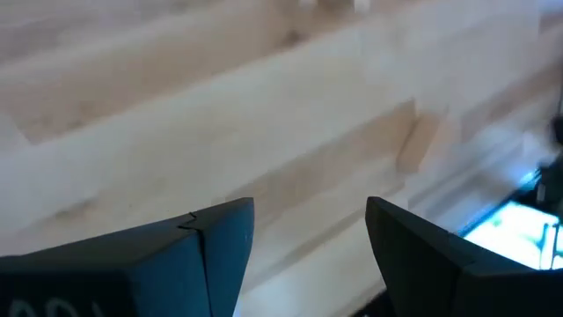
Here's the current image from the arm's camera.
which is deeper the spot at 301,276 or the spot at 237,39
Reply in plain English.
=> The spot at 301,276 is the more distant one.
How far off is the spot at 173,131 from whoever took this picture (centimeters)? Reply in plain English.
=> Estimated at 20.0 cm.
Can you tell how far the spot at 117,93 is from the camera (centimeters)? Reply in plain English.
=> It's 17.8 cm away.
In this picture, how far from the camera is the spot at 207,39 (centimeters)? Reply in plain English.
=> The camera is 19.2 cm from the spot at 207,39.
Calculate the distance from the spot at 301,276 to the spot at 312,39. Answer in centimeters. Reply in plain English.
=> I'd say 23.1 cm.
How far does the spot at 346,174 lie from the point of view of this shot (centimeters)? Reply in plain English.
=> Looks like 28.6 cm.
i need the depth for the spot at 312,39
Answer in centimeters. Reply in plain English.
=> Looks like 22.7 cm.
